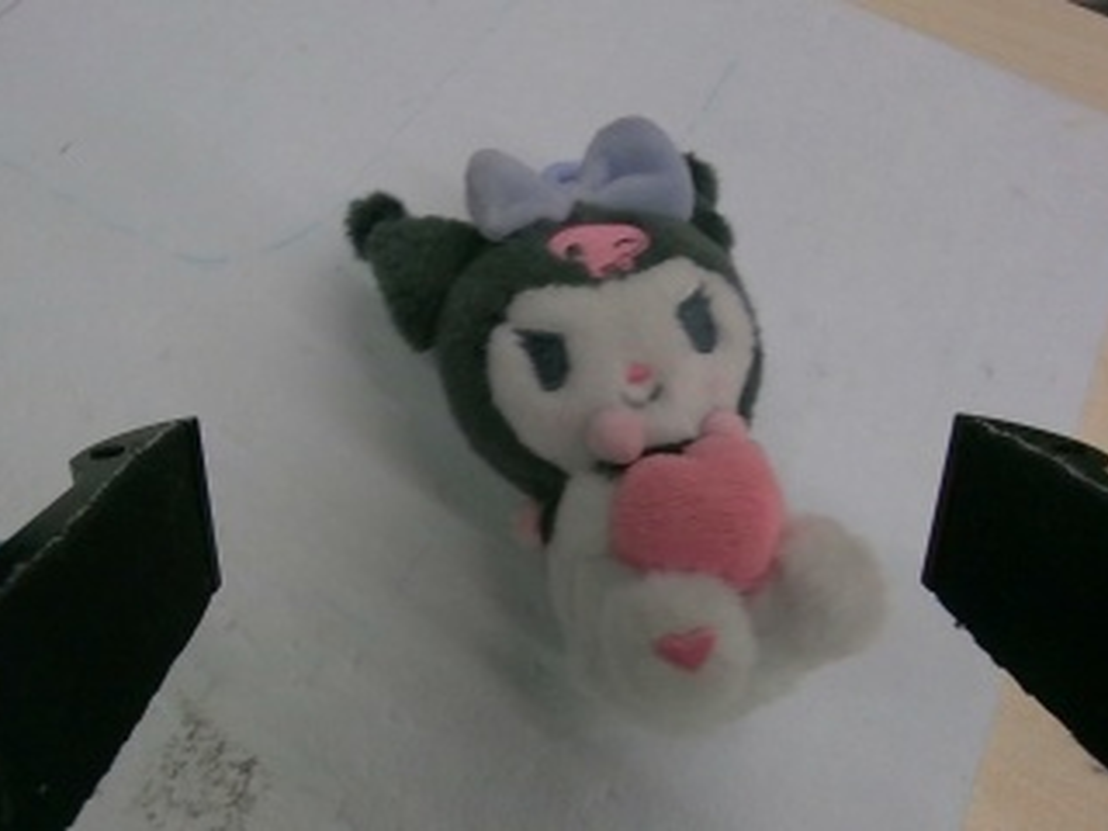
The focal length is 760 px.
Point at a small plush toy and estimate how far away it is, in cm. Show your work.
Location: (573, 299)
Endpoints: (503, 153), (785, 690)
Size in the image = √((785 − 503)² + (690 − 153)²) = 607 px
Physical size ≈ 11.4 cm
Depth = focal length × physical size ÷ size in the image = 760 × 11.4 ÷ 607 = 14.3 cm
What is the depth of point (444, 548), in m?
0.17
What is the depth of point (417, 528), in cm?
16.8
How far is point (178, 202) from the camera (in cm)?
20.2
